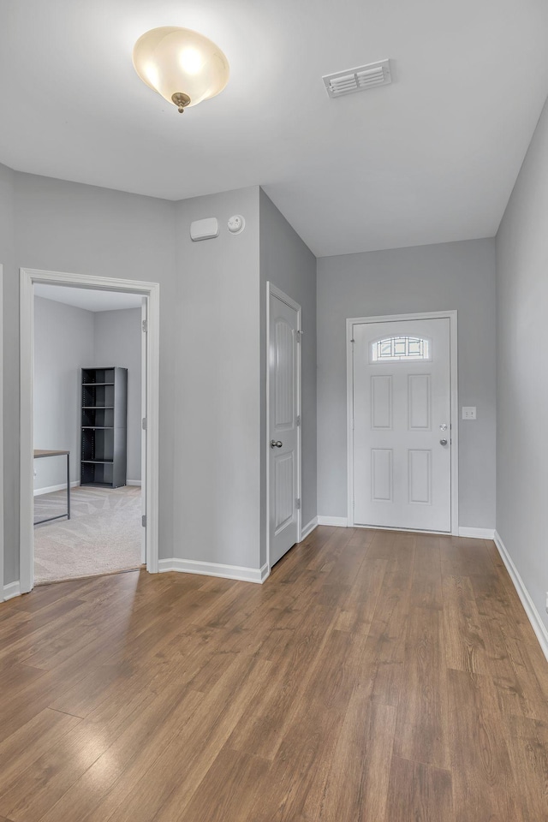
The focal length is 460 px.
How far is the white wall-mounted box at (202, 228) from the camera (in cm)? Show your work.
Edge pixels: (189, 229), (218, 229)
Physical span ≈ 20.8 cm
Span in the image = 218 − 189 = 29 px
Distance = focal length × physical span / span in the image = 460 × 20.8 / 29 = 329.9 cm
